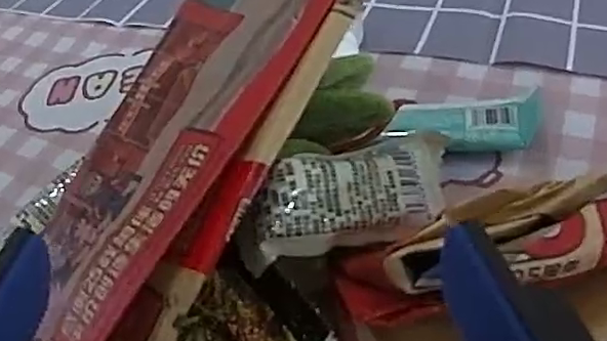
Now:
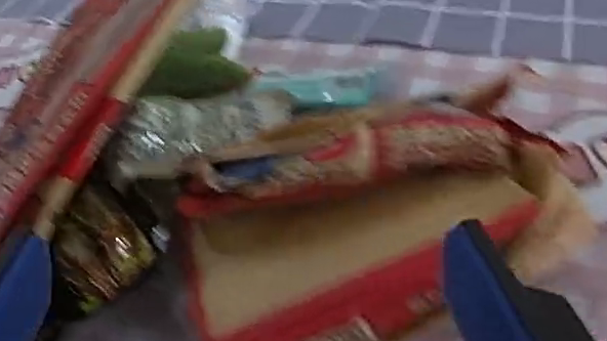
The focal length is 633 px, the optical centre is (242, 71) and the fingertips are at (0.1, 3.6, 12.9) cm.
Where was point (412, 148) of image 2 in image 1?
out of view
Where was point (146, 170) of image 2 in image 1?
[290, 248]
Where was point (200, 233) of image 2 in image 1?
[370, 337]
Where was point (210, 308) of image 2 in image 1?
out of view
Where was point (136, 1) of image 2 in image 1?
[258, 19]
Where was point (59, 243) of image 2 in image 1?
out of view
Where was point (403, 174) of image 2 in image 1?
out of view
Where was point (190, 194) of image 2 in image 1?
[349, 279]
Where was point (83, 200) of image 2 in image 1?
[210, 288]
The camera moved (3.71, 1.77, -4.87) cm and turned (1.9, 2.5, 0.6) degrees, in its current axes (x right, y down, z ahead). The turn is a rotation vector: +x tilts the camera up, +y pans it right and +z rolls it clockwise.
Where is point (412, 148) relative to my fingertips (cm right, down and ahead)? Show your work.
In image 1: out of view, so can't triangulate
Estimated depth ≈ 17.1 cm
Right of the camera ≈ 4.7 cm
Down from the camera ≈ 2.2 cm
From the fingertips = (right, down, depth) - fingertips = (4.7, 2.2, 17.1) - (0.1, 3.6, 12.9) = (4.6, -1.4, 4.2) cm
Between the fingers? no
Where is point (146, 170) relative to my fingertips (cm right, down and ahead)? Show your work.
In image 1: (290, 248)
Lens distortion: small
With the camera's turn undone = (290, 248) rotated by (-1.9, -2.5, -0.6) degrees = (265, 270)
Shift in x = 265 - 146 = 119 px
Pixels from centre = 265 - 242 = 23 px
Depth = (focal length × move right - pixels from centre × move ahead) / shift = (633 × 3.71 - 23 × (-4.87)) / 119 = (2348.43 - (-112.01)) / 119 = 2460.44 / 119 = 20.7 cm
Right of the camera = (x - centre x) × depth / focal length = (146 - 242) × 20.7 / 633 = -3.1 cm
Down from the camera = (y - centre y) × depth / focal length = (170 - 71) × 20.7 / 633 = 3.2 cm
From the fingertips = (right, down, depth) - fingertips = (-3.1, 3.2, 20.7) - (0.1, 3.6, 12.9) = (-3.2, -0.4, 7.8) cm
Between the fingers? no
